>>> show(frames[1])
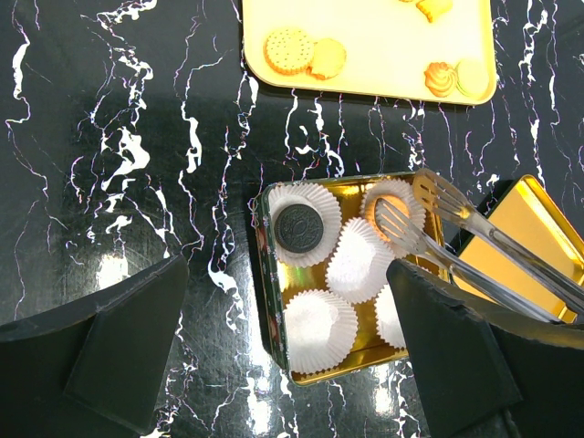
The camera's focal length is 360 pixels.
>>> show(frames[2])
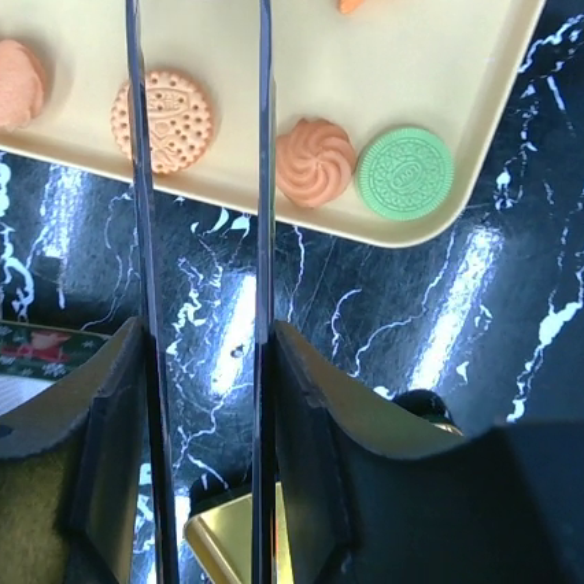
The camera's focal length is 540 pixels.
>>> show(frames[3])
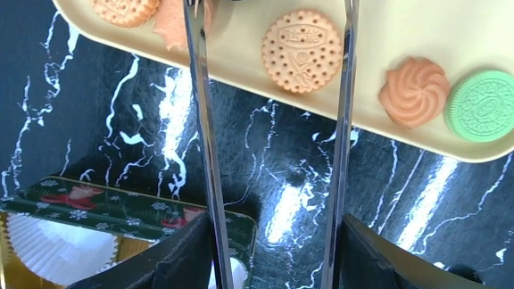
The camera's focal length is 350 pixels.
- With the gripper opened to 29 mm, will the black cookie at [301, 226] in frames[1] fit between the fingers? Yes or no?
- No
